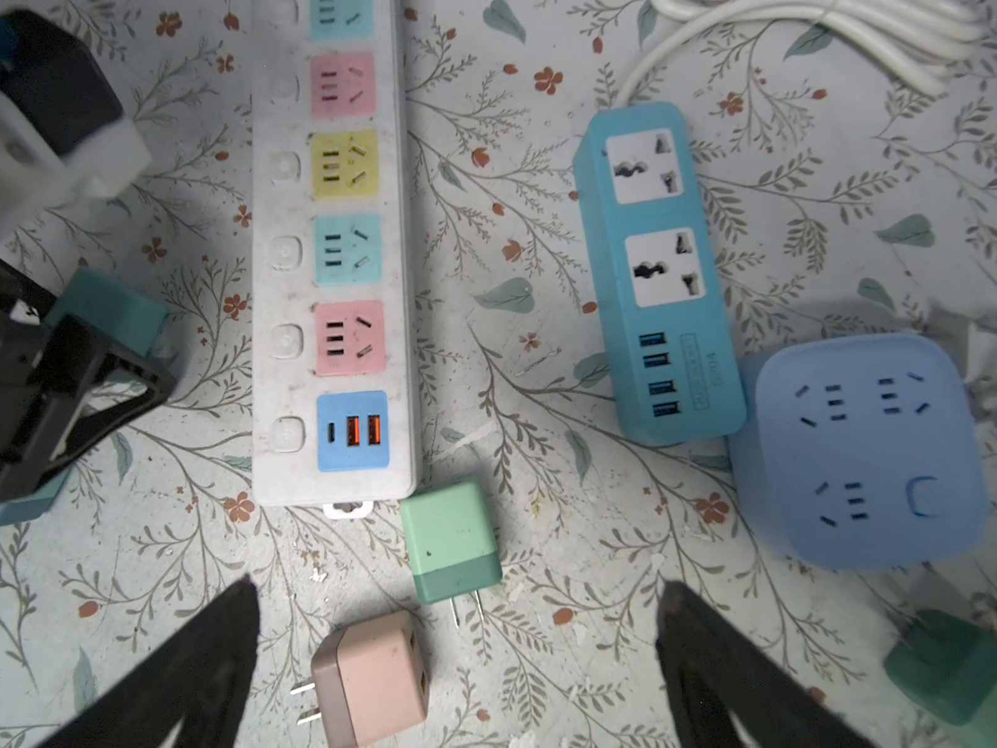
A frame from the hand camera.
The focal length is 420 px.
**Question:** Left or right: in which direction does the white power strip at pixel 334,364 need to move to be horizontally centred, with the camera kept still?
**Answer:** right

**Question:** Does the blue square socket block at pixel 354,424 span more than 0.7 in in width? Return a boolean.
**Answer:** true

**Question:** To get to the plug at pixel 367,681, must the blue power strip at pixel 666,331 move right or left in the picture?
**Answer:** left

